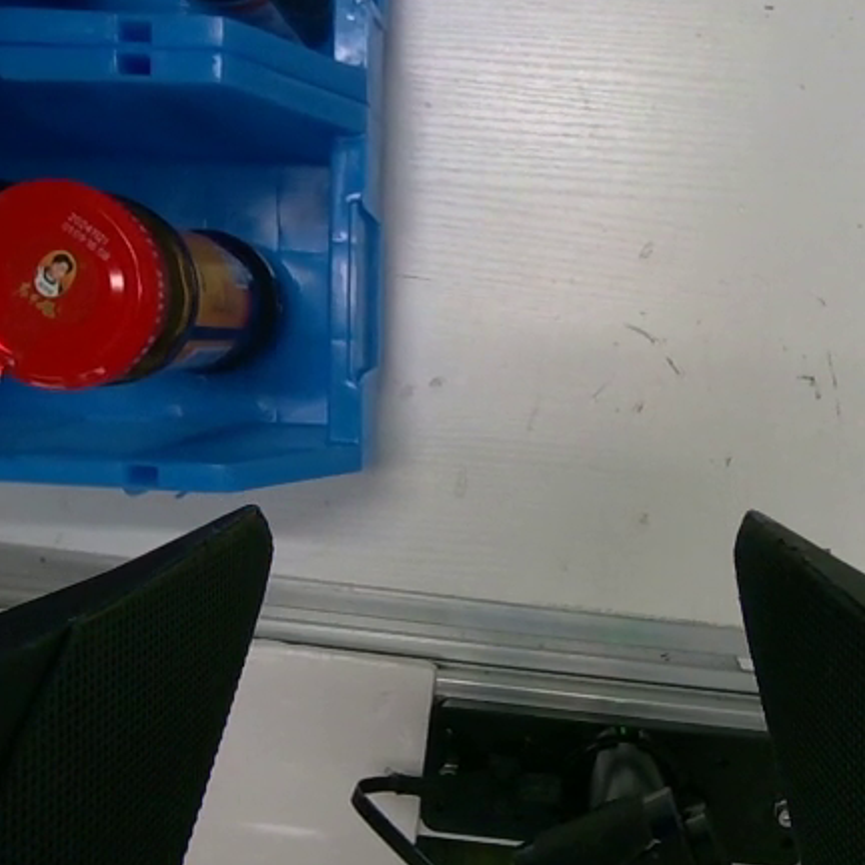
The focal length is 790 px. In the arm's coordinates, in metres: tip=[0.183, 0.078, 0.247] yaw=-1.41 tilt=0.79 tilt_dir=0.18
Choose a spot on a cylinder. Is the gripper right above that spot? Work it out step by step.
Cylinder: at (81, 291)
Spot straight below the gripper: (532, 424)
Offset right in the picture ≈ -0.138 m
Offset up in the picture ≈ 0.052 m
Picture right, in the arm's axes = (cos(yaw), sin(yaw)) = (cos(-1.41), sin(-1.41)) = (0.160, -0.987)
Picture up, in the arm's axes = (-sin(yaw), cos(yaw)) = (0.987, 0.160)
Move = offset right * picture right + offset up * picture up = -0.138 * (0.160, -0.987) + 0.052 * (0.987, 0.160) = (0.029, 0.145) m
Target = tip + move = (0.183, 0.078) + (0.029, 0.145) = (0.212, 0.223) m
Length of the move = sqrt(0.029^2 + 0.145^2) = 0.148 m
Lined up (within 0.02 m)? 0.148 >= 0.02, so no
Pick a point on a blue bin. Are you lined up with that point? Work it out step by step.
Blue bin: at (85, 75)
Spot straight below the gripper: (532, 424)
Offset right in the picture ≈ -0.149 m
Offset up in the picture ≈ 0.126 m
Picture right, in the arm's axes = (cos(yaw), sin(yaw)) = (cos(-1.41), sin(-1.41)) = (0.160, -0.987)
Picture up, in the arm's axes = (-sin(yaw), cos(yaw)) = (0.987, 0.160)
Move = offset right * picture right + offset up * picture up = -0.149 * (0.160, -0.987) + 0.126 * (0.987, 0.160) = (0.101, 0.167) m
Target = tip + move = (0.183, 0.078) + (0.101, 0.167) = (0.284, 0.245) m
Length of the move = sqrt(0.101^2 + 0.167^2) = 0.195 m
Lined up (within 0.02 m)? 0.195 >= 0.02, so no
